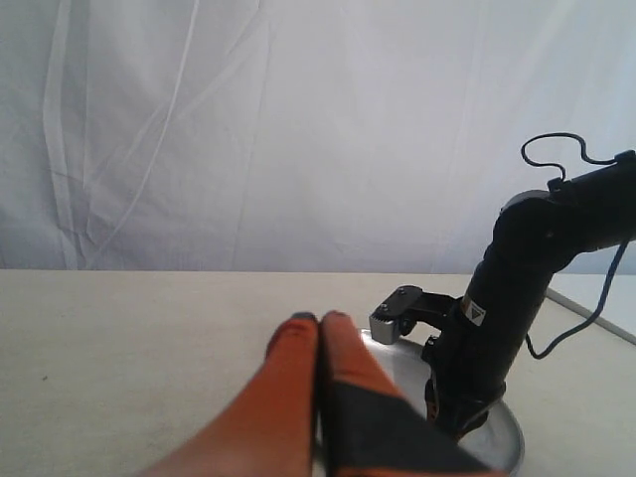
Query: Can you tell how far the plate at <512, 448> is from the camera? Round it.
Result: It's 46 centimeters away.
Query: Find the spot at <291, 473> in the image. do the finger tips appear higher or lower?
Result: The finger tips are higher in the image.
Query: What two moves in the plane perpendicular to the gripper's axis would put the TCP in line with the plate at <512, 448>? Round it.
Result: Move 18 centimeters right and 29 centimeters down.
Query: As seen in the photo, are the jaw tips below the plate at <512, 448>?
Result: No.
